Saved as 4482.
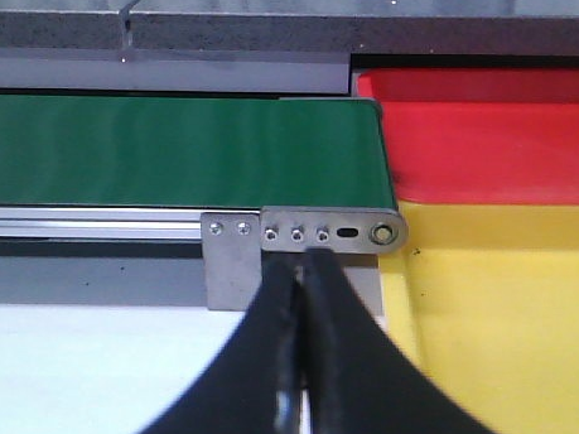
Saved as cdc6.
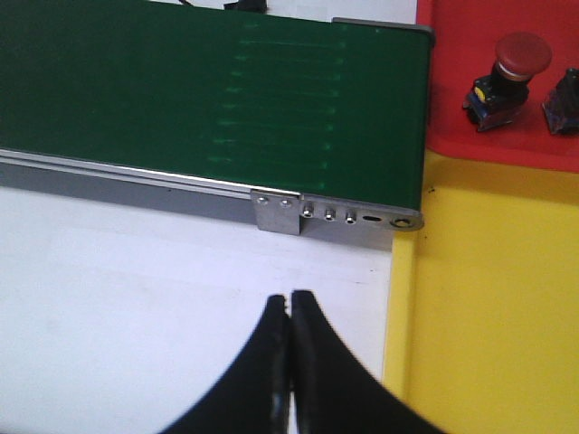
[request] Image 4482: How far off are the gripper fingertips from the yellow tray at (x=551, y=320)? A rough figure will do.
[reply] 290 millimeters
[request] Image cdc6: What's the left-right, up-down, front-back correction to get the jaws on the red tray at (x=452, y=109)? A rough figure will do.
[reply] right: 138 millimeters; up: 14 millimeters; forward: 296 millimeters
